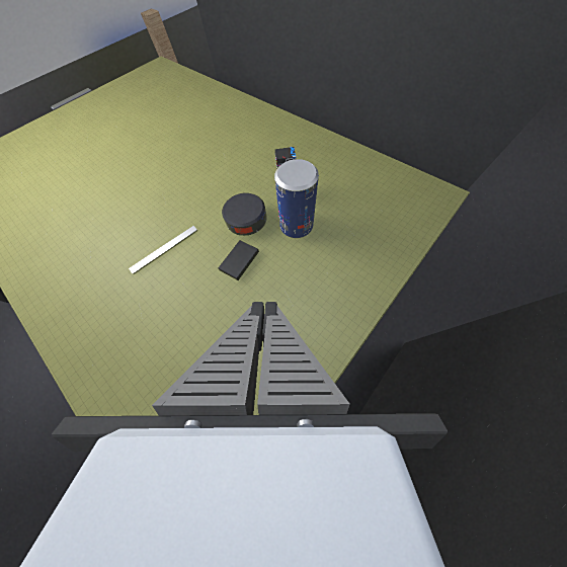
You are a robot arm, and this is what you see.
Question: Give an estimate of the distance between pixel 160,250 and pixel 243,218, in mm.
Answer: 177

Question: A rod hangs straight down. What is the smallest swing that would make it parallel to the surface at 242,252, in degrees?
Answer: 90

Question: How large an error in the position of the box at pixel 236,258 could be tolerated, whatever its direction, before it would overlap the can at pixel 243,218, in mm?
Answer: 15

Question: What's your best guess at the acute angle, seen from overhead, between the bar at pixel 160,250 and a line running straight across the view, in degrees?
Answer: 42

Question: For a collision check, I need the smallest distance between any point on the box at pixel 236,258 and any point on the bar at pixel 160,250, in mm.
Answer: 97

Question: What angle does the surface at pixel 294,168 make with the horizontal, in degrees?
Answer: 0

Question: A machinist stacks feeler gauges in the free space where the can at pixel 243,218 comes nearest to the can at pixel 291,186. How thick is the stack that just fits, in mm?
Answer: 29

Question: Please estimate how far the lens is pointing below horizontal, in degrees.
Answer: 66

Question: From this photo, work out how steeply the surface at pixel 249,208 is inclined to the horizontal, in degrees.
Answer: 0

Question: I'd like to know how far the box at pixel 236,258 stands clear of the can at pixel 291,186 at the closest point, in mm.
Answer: 61

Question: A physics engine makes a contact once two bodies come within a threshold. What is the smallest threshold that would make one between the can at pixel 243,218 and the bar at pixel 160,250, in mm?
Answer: 60

